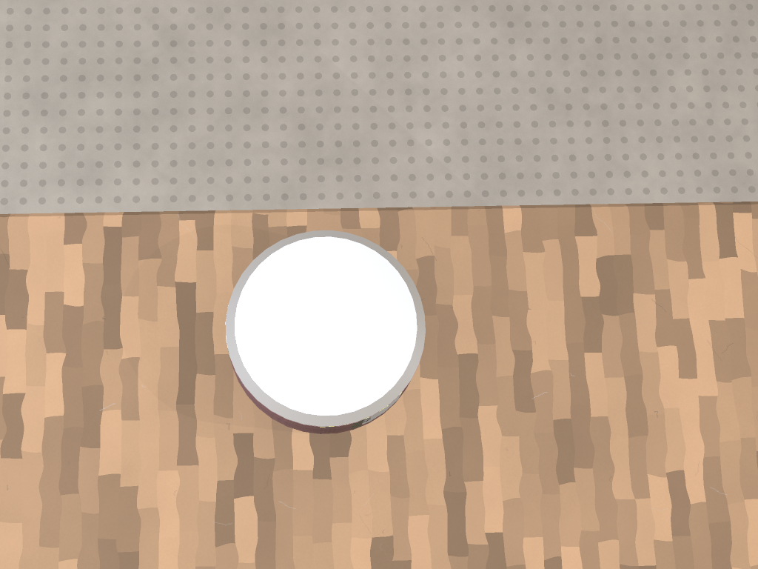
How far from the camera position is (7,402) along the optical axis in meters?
0.562

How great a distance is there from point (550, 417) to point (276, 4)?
1021 millimetres

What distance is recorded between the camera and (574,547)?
22.15 inches

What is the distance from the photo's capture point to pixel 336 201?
1450mm

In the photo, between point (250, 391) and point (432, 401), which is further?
point (432, 401)

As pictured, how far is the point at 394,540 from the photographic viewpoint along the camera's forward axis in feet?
1.832

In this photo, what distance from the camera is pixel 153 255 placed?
0.581m

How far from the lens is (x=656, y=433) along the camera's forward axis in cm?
57.7

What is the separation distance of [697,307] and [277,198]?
2.953 ft

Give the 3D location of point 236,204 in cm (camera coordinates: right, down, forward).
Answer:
(-16.0, -9.0, 144.2)

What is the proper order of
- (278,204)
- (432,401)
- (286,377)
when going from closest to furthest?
(286,377)
(432,401)
(278,204)

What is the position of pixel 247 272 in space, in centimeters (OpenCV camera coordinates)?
(-5.6, -0.5, 54.8)

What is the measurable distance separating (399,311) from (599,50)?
103.9cm

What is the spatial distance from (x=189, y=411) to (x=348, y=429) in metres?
0.071

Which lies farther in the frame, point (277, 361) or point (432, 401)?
point (432, 401)

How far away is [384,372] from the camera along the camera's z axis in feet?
1.770

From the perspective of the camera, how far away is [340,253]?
1.805 ft

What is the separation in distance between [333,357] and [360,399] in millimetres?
21

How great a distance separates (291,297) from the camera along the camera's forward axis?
1.786 ft

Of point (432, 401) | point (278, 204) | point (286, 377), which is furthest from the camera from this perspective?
point (278, 204)

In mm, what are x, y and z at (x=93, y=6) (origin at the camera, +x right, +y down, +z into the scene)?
(-329, -321, 1485)

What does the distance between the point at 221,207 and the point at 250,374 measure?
3.021ft
